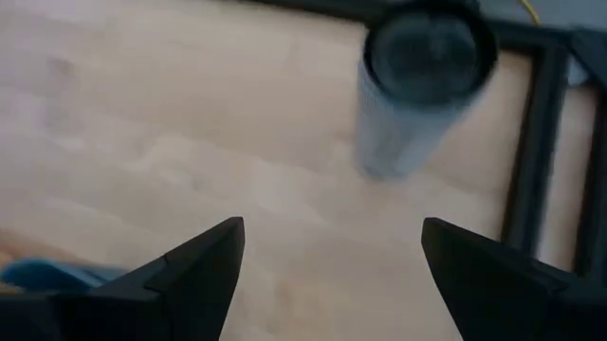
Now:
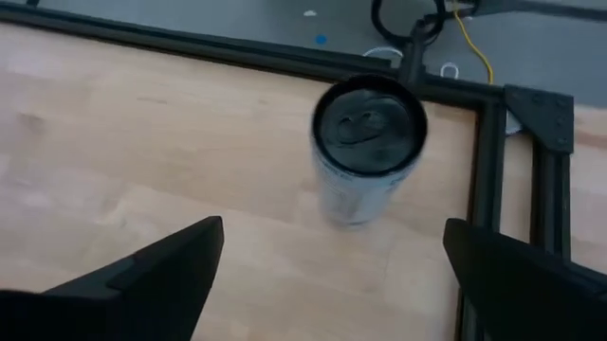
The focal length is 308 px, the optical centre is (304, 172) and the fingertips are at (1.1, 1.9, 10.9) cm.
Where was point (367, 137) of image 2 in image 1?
[425, 66]
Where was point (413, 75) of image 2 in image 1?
[472, 5]
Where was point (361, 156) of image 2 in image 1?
[418, 87]
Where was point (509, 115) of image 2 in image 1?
[574, 60]
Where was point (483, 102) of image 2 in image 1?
[542, 46]
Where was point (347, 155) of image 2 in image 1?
[402, 85]
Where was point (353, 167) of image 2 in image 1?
[408, 97]
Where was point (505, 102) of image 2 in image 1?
[571, 46]
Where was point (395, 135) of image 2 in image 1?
[458, 64]
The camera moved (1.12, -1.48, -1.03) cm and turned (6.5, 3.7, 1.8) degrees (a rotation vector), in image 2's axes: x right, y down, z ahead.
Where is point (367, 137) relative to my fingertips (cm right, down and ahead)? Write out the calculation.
In image 1: (425, 66)
Lens distortion: small
Corrected for the turn = (425, 66) rotated by (-6.5, -3.7, -1.8) degrees = (397, 102)
Shift in y = 102 - 137 = -35 px
Pixels from centre = 102 - 172 = -70 px
Depth = (focal length * move down - pixels from centre * move ahead) / shift = (308 * (-1.48) - (-70) * (-1.03)) / (-35) = (-455.84 - 72.1) / (-35) = -527.94 / (-35) = 15.1 cm
Right of the camera = (x - centre x) * depth / focal length = (367 - 304) * 15.1 / 308 = 3.1 cm
Down from the camera = (y - centre y) * depth / focal length = (137 - 172) * 15.1 / 308 = -1.7 cm
Offset = (right, down, depth) - fingertips = (3.1, -1.7, 15.1) - (1.1, 1.9, 10.9) = (2.0, -3.6, 4.2) cm
Would the fingertips close on that exact spot? no
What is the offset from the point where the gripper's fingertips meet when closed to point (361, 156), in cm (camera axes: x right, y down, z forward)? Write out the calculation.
In image 1: (418, 87)
Lens distortion: small
Corrected for the turn = (418, 87) rotated by (-6.5, -3.7, -1.8) degrees = (391, 122)
Shift in y = 122 - 156 = -34 px
Pixels from centre = 122 - 172 = -50 px
Depth = (focal length * move down - pixels from centre * move ahead) / shift = (308 * (-1.48) - (-50) * (-1.03)) / (-34) = (-455.84 - 51.5) / (-34) = -507.34 / (-34) = 14.9 cm
Right of the camera = (x - centre x) * depth / focal length = (361 - 304) * 14.9 / 308 = 2.8 cm
Down from the camera = (y - centre y) * depth / focal length = (156 - 172) * 14.9 / 308 = -0.8 cm
Offset = (right, down, depth) - fingertips = (2.8, -0.8, 14.9) - (1.1, 1.9, 10.9) = (1.7, -2.7, 4.0) cm
Would the fingertips close on that exact spot? no
